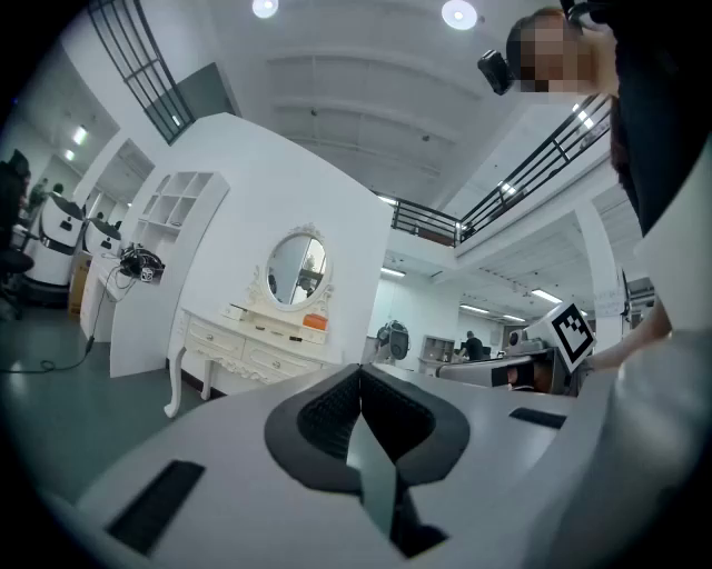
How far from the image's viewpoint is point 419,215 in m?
3.55

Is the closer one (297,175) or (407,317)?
(297,175)

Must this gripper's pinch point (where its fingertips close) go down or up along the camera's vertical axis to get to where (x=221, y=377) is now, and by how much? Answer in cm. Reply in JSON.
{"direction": "down", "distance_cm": 66.4}

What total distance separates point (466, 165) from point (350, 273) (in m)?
4.45

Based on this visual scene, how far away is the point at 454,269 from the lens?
312.7 centimetres

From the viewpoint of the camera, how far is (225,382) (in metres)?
0.98

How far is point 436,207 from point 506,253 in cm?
309.1

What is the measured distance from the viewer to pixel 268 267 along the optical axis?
4.039 ft

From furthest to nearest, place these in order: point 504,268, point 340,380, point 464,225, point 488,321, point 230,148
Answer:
point 488,321 → point 464,225 → point 504,268 → point 230,148 → point 340,380

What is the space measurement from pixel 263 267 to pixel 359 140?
14.464 ft

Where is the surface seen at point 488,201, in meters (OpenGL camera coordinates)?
(2.608, 1.635, -2.645)

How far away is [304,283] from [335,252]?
0.35 m

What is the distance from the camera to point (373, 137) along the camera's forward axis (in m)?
3.44

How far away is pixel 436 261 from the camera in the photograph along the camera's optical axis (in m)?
3.10

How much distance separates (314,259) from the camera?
1.32 metres

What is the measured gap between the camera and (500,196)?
7.303ft

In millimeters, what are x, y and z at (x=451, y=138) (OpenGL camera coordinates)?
(2148, 3353, -2842)

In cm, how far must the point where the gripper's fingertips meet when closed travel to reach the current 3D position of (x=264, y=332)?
98.5

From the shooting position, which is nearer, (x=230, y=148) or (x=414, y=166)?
(x=230, y=148)

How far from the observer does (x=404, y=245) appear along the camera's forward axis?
3.13 meters

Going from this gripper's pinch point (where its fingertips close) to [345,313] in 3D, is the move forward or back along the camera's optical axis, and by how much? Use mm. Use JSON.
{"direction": "forward", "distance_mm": 1113}

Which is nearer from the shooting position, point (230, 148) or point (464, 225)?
point (230, 148)

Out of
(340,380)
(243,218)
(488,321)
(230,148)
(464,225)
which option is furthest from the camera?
(488,321)

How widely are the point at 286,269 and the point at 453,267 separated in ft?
10.23

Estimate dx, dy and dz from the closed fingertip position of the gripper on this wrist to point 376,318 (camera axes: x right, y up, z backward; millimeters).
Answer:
(419, -734, -3620)

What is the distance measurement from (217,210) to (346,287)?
152.5cm

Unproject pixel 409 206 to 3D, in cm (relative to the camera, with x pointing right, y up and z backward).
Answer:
(128.2, 190.7, -381.1)
